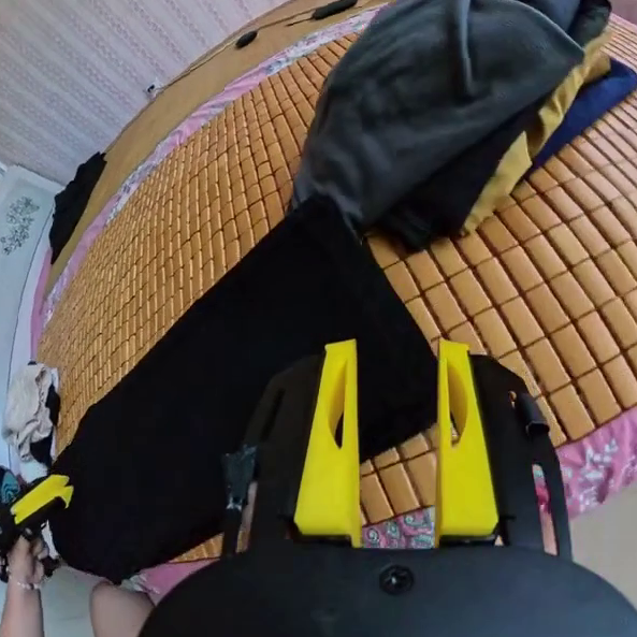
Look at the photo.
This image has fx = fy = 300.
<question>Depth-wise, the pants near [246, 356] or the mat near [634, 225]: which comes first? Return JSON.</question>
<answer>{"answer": "mat"}</answer>
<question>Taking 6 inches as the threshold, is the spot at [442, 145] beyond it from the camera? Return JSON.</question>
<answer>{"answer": true}</answer>
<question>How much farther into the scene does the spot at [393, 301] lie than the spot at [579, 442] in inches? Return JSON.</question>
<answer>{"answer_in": 4.0}</answer>
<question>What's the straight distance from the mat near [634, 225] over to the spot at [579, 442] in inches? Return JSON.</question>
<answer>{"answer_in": 8.0}</answer>
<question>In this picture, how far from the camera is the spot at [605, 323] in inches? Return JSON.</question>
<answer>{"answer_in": 6.3}</answer>
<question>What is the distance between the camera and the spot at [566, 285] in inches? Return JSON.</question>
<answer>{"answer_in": 7.3}</answer>
